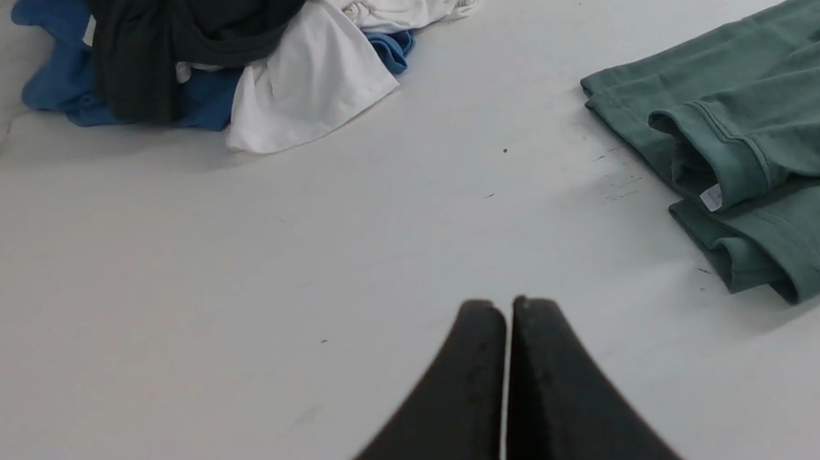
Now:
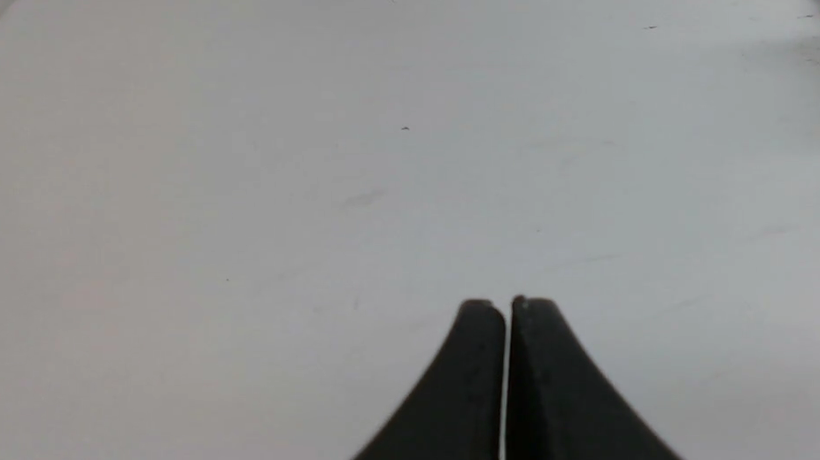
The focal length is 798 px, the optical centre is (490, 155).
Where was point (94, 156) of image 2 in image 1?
[71, 437]
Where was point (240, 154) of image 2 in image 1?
[194, 401]
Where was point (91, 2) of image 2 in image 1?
[17, 286]
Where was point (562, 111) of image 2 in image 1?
[438, 291]
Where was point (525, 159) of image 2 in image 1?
[420, 342]
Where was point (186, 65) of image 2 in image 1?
[122, 329]
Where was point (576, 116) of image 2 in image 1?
[449, 292]
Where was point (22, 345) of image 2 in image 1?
out of view
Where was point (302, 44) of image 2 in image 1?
[216, 282]
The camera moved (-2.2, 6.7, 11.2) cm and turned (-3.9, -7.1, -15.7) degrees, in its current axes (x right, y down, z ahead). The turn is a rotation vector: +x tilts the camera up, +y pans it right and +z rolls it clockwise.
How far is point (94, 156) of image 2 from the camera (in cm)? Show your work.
In image 1: (71, 437)
Lens distortion: small
Corrected for the turn = (71, 437) rotated by (3.9, 7.1, 15.7) degrees = (147, 263)
Parallax in y = 263 - 156 = 107 px
Pixels from centre = 263 - 155 = 108 px
Depth = (focal length * move down - pixels from centre * move ahead) / parallax = (798 * 6.7 - 108 * 11.2) / 107 = (5346.6 - 1209.6) / 107 = 4137 / 107 = 38.7 cm
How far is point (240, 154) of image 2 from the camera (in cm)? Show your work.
In image 1: (194, 401)
Lens distortion: small
Corrected for the turn = (194, 401) rotated by (3.9, 7.1, 15.7) degrees = (260, 264)
Parallax in y = 264 - 154 = 110 px
Pixels from centre = 264 - 155 = 109 px
Depth = (focal length * move down - pixels from centre * move ahead) / parallax = (798 * 6.7 - 109 * 11.2) / 110 = (5346.6 - 1220.8) / 110 = 4125.8 / 110 = 37.5 cm
